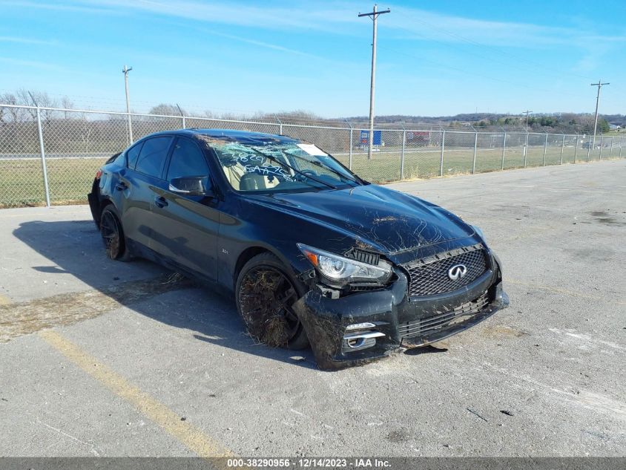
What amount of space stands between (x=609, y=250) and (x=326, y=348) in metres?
5.82

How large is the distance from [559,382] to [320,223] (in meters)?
1.95

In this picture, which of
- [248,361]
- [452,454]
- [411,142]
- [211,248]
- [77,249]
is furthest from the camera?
[411,142]

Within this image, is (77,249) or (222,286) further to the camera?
(77,249)

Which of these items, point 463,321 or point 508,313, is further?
point 508,313

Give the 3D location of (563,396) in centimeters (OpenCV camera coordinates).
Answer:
(161, 103, 311)

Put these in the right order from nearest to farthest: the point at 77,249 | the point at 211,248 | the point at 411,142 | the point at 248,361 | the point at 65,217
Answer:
the point at 248,361 → the point at 211,248 → the point at 77,249 → the point at 65,217 → the point at 411,142

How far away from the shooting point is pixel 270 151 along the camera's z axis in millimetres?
4832

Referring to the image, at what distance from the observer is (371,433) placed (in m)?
2.69

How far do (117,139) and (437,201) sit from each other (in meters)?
9.25

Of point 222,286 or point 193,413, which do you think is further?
point 222,286

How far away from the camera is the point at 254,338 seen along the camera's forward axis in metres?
3.77

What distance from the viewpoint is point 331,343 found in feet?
10.3

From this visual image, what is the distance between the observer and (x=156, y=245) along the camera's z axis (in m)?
4.94

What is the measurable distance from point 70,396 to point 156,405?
0.57 meters

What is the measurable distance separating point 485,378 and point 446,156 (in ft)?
126

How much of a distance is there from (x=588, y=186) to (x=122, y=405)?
1736 centimetres

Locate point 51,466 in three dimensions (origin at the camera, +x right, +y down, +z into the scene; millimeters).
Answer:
(-1278, 1131, 2368)

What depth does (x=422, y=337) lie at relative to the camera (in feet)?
10.9

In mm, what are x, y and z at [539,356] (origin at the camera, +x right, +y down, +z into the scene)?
(1707, 916, 3654)

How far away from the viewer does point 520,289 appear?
5228 mm

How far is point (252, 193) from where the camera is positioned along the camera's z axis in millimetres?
4113

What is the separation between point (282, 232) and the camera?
350cm
